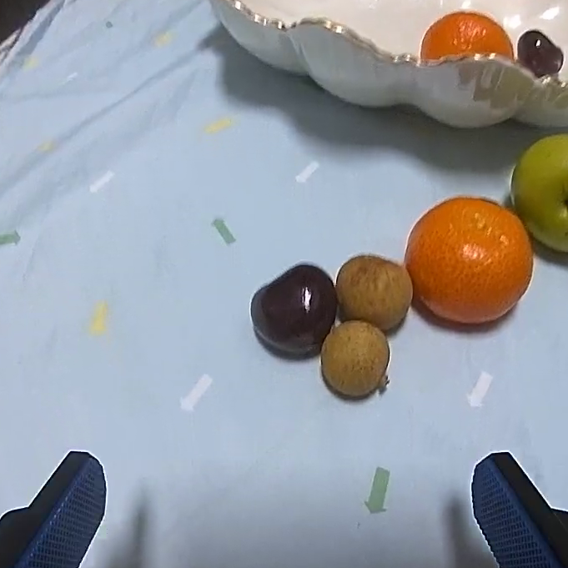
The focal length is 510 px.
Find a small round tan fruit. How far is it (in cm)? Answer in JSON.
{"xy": [375, 292], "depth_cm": 16.4}
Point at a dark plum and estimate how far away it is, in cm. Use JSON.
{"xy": [292, 311], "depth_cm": 16.2}
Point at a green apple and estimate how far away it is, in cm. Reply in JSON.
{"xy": [565, 179], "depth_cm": 16.7}
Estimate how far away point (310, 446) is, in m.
0.16
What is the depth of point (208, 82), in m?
0.26
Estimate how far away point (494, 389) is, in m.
0.17
